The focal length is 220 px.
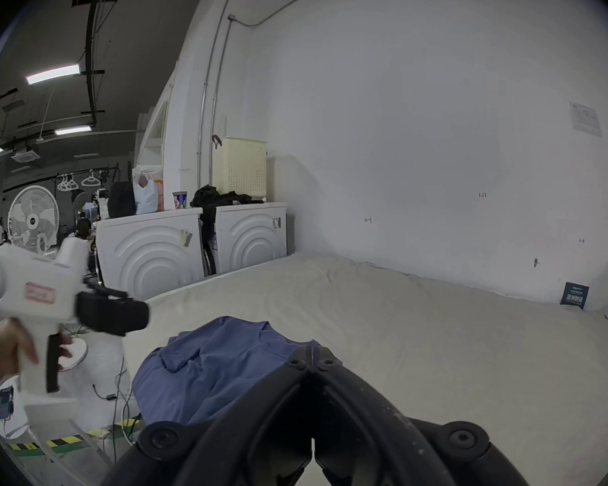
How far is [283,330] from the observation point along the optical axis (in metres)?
0.58

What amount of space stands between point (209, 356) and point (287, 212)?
1.40 metres

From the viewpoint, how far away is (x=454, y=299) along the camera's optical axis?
708mm

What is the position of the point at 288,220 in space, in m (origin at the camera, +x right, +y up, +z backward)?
(-0.122, 0.183, -1.742)

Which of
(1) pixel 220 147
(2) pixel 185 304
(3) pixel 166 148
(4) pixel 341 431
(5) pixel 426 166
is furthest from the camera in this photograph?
(3) pixel 166 148

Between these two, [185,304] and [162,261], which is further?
[162,261]

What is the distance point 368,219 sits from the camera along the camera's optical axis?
1.26m

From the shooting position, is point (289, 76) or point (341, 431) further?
point (289, 76)

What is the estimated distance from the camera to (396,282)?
919 mm

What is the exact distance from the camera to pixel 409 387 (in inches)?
13.55

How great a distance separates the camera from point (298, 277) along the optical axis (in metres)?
0.99

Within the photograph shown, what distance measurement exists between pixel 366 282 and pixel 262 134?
1.64 m

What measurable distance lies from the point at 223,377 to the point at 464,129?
1370mm

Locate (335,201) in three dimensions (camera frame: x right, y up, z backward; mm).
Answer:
(204, 276, -1413)

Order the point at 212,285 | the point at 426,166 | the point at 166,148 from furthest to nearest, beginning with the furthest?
the point at 166,148 > the point at 426,166 > the point at 212,285

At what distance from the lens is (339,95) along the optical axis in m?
1.25

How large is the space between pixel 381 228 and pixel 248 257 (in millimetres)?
840

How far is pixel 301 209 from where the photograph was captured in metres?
1.64

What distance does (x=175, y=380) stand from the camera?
1.185 ft

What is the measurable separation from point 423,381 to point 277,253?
1303 millimetres

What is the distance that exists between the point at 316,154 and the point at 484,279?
1.31 metres

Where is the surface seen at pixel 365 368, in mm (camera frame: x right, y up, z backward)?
(136, -282, -417)

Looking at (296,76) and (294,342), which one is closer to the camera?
(294,342)
